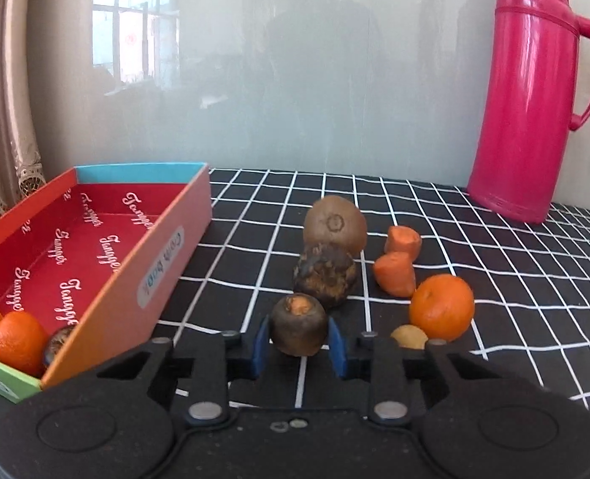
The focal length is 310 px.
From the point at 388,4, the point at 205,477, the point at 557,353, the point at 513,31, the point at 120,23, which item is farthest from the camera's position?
the point at 120,23

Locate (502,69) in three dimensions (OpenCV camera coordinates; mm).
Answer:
(271, -227, 302)

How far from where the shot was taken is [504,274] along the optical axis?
25.0cm

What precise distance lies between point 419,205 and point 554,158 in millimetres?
219

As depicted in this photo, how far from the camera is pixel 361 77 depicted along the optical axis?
1.339 feet

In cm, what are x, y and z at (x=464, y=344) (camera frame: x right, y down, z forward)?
(11.4, 7.1, 18.2)

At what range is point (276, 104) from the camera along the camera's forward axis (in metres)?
0.441

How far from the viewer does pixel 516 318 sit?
19.9cm

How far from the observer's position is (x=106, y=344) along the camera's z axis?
12.8 cm

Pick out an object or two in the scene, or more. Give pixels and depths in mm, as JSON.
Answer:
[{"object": "rough dark fruit", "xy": [326, 275], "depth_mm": 201}, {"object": "small dark round fruit", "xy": [299, 324], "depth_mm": 128}, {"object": "brown kiwi", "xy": [335, 224], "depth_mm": 219}, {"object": "open cardboard box", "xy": [146, 280], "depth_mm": 174}, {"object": "bench", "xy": [518, 297], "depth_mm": 221}, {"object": "small tan fruit", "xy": [409, 337], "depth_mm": 160}]

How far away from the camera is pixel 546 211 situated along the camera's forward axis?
1.141ft

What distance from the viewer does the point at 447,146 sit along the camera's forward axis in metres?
0.439

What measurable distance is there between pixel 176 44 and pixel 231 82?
11.6 centimetres

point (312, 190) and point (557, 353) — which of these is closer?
point (557, 353)

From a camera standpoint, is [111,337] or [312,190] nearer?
[111,337]

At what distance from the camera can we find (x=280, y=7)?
14.38 inches

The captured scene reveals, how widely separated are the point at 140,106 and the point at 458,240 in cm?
51.7

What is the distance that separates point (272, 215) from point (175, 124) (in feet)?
0.902
